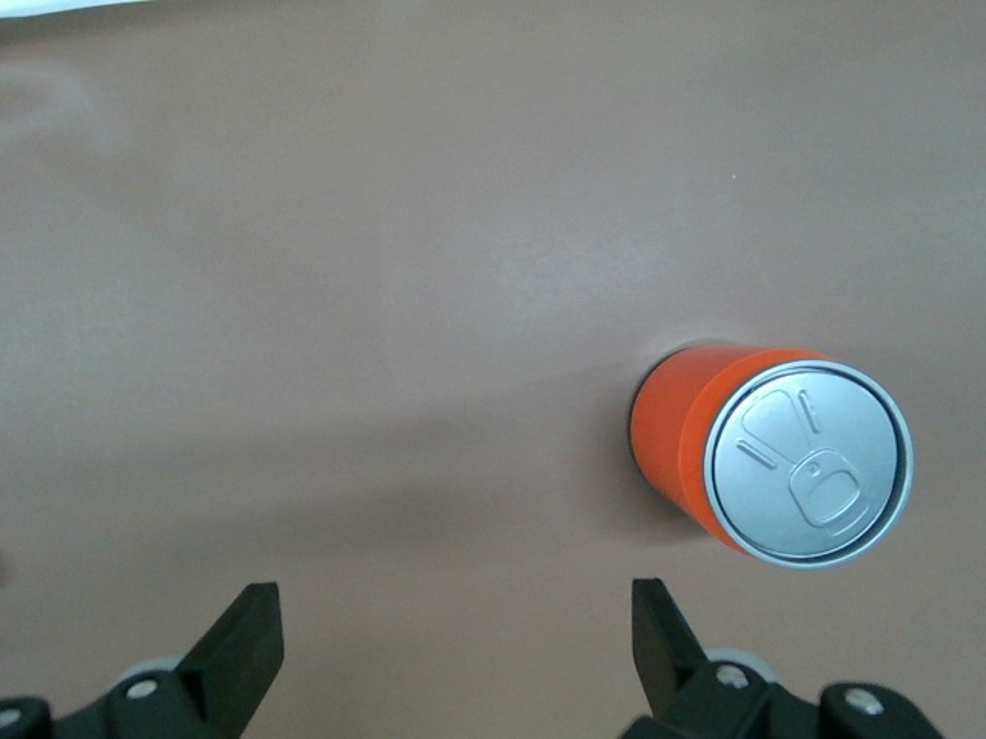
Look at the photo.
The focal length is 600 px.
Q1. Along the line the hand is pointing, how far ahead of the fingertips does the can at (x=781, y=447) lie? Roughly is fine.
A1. Approx. 29 cm.

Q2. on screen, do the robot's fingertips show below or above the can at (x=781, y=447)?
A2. Below.

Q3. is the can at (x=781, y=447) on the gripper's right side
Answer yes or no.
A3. yes

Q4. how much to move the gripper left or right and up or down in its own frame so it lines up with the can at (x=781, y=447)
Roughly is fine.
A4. Right 23 cm, down 3 cm.

